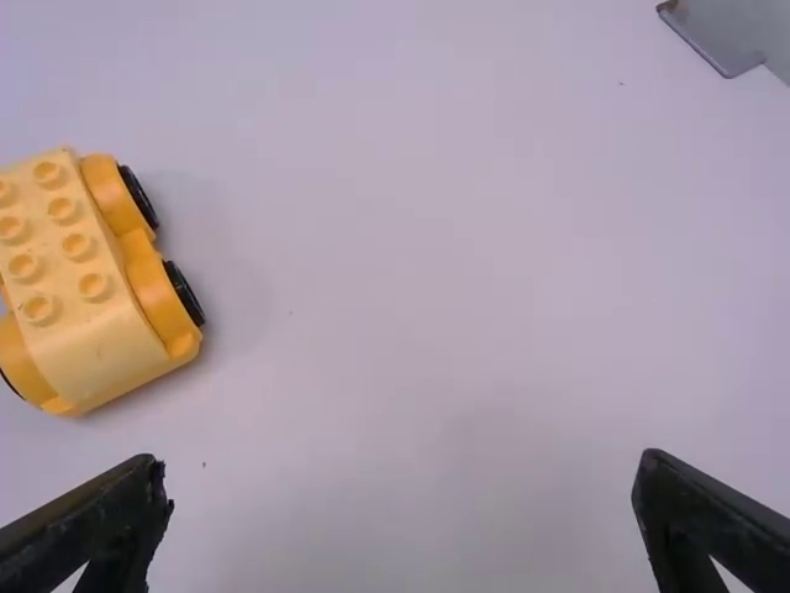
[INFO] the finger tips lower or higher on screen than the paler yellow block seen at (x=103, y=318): lower
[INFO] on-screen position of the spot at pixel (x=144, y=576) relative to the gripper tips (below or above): below
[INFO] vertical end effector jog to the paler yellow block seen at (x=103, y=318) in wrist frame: 0.4 cm up
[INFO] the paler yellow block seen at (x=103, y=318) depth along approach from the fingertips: 6.0 cm
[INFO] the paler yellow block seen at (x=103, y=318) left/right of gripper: left
